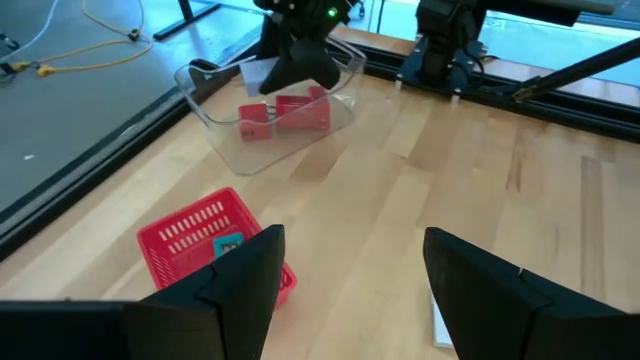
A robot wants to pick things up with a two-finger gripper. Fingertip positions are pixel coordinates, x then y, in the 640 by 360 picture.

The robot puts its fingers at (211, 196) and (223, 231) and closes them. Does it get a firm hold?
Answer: Yes

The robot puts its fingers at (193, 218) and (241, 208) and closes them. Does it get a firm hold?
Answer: No

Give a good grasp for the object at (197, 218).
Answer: [[147, 283], [178, 264]]

